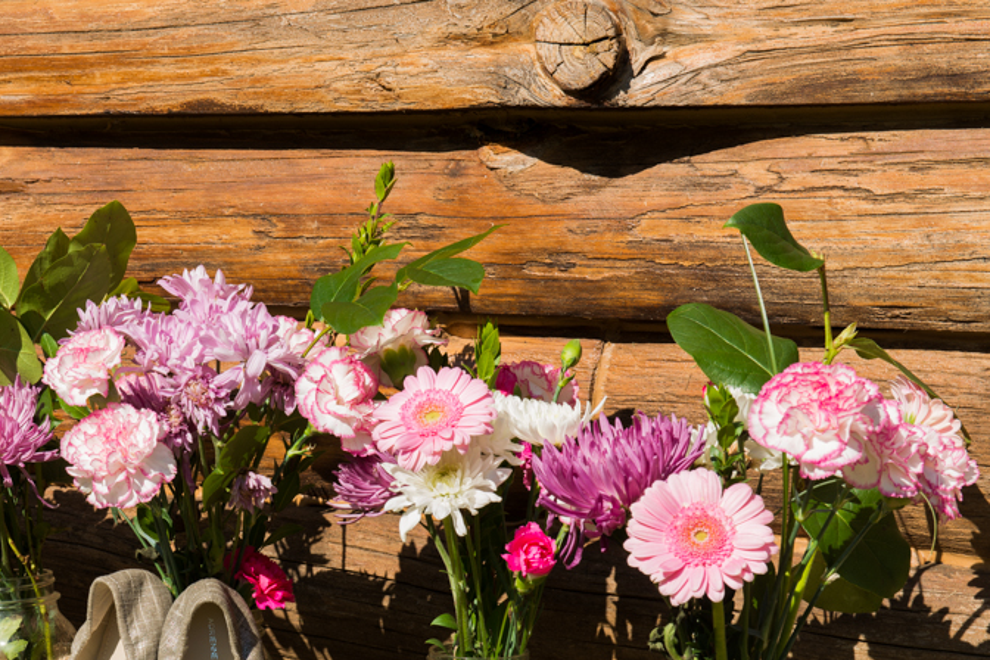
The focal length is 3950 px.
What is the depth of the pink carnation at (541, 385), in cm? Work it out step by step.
Opposite edges: (497, 374), (578, 388)
Real size ≈ 5.2 cm
Size in pixels = sqrt((578 - 497)^2 + (388 - 374)^2) = 82 px
Depth = focal length * real size / size in pixels = 3950 * 5.2 / 82 = 250.5 cm
